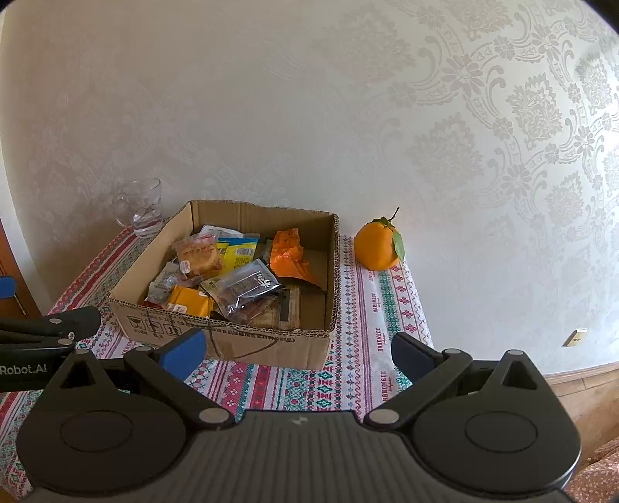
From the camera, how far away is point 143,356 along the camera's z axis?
0.081m

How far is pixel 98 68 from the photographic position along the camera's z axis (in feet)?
1.196

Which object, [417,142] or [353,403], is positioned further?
[417,142]

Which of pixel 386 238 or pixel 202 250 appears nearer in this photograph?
pixel 202 250

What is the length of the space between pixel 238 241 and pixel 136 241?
220mm

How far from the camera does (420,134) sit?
0.419 m

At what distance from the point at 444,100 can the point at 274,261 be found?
0.385 meters

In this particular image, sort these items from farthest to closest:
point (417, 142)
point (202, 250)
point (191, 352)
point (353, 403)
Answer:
point (417, 142) → point (202, 250) → point (353, 403) → point (191, 352)

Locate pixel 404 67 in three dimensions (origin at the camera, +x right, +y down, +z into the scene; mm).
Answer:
(167, -316, 356)

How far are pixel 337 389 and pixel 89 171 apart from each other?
0.655m

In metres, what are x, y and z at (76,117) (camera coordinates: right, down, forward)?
(-0.483, -0.322, 0.423)

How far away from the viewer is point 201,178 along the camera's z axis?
1.646 feet

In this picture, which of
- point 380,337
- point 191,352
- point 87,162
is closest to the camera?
point 191,352

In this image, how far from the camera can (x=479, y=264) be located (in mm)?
547

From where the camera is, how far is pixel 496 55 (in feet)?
1.002

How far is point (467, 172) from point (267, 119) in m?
0.367

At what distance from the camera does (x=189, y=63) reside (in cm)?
37.6

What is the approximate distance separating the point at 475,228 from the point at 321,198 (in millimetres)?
319

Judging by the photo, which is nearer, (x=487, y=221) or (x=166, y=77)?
(x=166, y=77)

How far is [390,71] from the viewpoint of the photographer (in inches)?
14.35

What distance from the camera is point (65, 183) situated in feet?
1.693

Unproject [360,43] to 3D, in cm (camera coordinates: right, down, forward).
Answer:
(9.6, -34.7, 34.3)

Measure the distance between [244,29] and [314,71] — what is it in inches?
5.50
